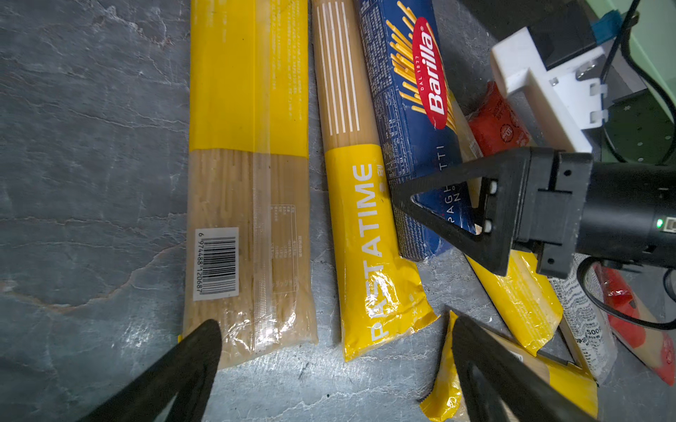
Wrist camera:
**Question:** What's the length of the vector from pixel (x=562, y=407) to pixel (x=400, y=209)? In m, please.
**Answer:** 0.130 m

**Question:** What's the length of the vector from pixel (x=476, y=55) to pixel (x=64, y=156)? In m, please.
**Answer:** 0.427 m

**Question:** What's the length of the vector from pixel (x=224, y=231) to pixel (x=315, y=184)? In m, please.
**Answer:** 0.085 m

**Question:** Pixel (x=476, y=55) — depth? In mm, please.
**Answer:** 322 mm

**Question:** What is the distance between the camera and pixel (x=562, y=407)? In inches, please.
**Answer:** 2.1 in

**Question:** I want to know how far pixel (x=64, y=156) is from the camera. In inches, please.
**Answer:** 5.5 in

